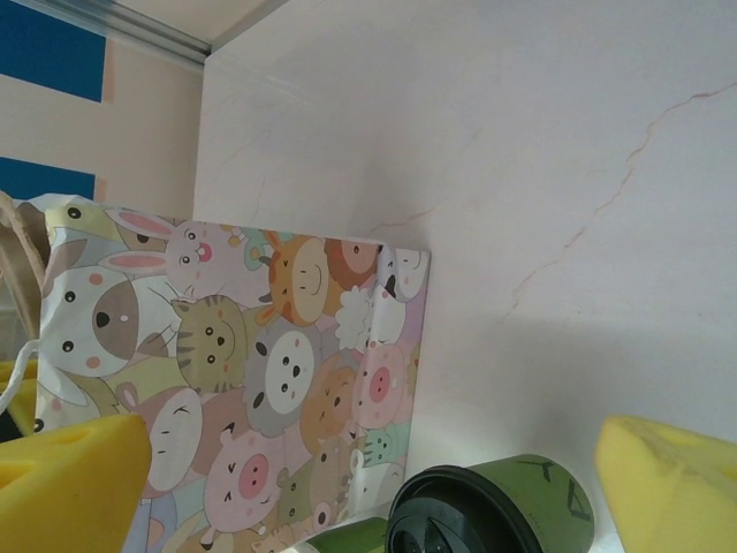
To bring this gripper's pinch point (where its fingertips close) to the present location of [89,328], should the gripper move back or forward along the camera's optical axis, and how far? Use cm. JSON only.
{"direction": "forward", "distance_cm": 10.2}

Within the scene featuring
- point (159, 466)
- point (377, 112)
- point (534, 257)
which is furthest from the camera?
point (377, 112)

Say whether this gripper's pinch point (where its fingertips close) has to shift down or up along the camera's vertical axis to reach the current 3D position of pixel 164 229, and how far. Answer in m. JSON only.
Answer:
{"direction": "up", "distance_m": 0.056}

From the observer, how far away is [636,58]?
0.904 feet

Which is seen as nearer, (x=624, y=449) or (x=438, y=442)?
(x=624, y=449)

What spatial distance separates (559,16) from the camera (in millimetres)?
312

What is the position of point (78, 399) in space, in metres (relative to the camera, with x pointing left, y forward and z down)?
(0.126, 0.197, 0.054)

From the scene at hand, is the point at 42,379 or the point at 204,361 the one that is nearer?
the point at 42,379

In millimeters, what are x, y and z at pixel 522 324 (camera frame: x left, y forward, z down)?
(-109, 316, 33)

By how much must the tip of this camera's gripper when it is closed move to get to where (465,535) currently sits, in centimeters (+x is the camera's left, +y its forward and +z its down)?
(-4.3, 10.7, 8.2)

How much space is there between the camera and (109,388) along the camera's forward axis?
0.673ft

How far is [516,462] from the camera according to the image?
266 millimetres

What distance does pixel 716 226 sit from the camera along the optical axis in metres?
0.242

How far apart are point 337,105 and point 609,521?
0.426m

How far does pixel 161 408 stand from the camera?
0.730 ft

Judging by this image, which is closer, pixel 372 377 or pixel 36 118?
pixel 372 377

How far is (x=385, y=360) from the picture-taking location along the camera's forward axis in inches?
13.89

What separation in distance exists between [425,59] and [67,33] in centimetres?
55.6

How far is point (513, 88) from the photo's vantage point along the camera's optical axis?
0.334 metres

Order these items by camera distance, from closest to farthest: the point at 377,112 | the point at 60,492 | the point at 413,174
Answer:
1. the point at 60,492
2. the point at 413,174
3. the point at 377,112

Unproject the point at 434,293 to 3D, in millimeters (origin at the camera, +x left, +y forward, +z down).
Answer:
(-56, 372, 14)

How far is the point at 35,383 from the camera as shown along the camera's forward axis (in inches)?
8.59

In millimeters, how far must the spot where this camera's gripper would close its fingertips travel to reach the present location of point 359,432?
264

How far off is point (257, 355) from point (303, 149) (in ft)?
1.041

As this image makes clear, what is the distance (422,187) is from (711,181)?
20.3 centimetres

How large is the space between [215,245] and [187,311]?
0.037 metres

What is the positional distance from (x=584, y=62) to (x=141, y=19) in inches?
26.26
